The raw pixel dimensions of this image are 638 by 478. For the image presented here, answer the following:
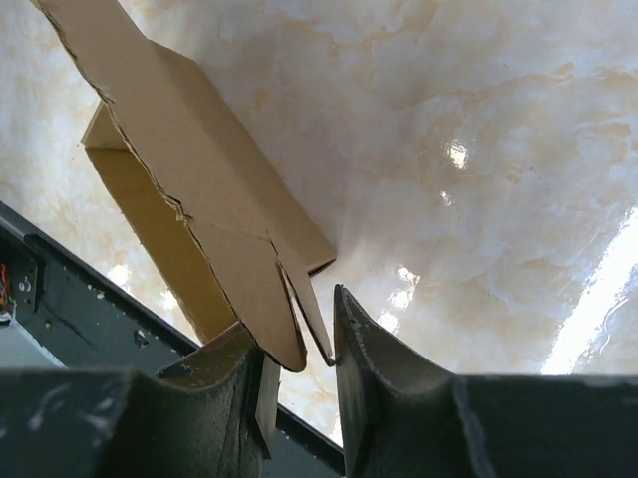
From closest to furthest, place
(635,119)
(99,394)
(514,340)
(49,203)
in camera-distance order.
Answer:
(99,394) < (635,119) < (514,340) < (49,203)

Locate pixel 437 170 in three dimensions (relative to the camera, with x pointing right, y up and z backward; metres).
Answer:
(0.066, 0.040, -0.217)

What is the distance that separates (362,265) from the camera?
24.8 centimetres

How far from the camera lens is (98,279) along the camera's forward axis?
400 mm

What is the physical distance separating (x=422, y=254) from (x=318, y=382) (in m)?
0.12

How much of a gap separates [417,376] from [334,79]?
0.21m

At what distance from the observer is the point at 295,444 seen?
29.6cm

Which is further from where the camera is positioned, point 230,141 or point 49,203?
point 49,203

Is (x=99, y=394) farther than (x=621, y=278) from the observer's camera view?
No

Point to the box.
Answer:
(189, 149)

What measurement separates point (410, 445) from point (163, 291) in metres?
0.33

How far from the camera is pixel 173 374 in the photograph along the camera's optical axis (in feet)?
0.23

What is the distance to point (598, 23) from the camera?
0.17 m

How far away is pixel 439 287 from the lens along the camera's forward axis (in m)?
0.23

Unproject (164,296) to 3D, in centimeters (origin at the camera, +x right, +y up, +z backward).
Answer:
(-13.6, -4.8, -34.5)

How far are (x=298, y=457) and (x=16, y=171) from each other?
42.8 cm

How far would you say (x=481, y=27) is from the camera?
0.20m

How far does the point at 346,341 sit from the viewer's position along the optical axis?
0.324ft
